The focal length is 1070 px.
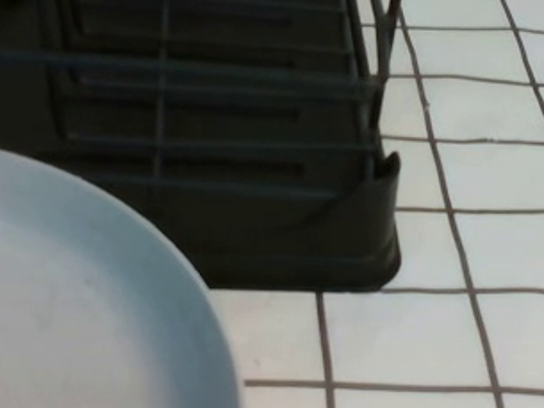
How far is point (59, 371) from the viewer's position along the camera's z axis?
0.30m

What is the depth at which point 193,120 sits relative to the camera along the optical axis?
423 millimetres

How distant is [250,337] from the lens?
1.157 feet

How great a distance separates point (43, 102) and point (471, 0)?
221mm

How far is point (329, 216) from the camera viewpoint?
0.37 m

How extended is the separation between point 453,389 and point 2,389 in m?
0.14

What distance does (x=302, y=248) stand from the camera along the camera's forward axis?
369 mm

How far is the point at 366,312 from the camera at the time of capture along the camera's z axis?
366 mm

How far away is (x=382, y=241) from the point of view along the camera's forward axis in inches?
14.81

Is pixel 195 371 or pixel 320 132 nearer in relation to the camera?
pixel 195 371

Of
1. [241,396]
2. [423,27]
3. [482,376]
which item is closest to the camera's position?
[241,396]

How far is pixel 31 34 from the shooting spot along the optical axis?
459 millimetres

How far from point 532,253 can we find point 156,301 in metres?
0.16

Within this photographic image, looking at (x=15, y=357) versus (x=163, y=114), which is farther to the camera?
(x=163, y=114)

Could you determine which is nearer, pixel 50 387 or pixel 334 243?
pixel 50 387

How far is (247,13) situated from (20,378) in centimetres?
24.0

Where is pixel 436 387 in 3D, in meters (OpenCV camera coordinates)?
(0.053, 0.059, 0.346)

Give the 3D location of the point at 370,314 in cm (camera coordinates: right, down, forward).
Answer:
(3.3, 3.8, 36.6)

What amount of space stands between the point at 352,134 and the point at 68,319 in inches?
6.33

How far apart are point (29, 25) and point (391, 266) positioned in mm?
195

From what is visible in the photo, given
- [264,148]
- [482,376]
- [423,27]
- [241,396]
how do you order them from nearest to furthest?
1. [241,396]
2. [482,376]
3. [264,148]
4. [423,27]

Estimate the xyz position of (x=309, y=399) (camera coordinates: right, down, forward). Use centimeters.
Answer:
(1.2, 6.1, 33.7)

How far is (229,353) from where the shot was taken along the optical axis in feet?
0.93
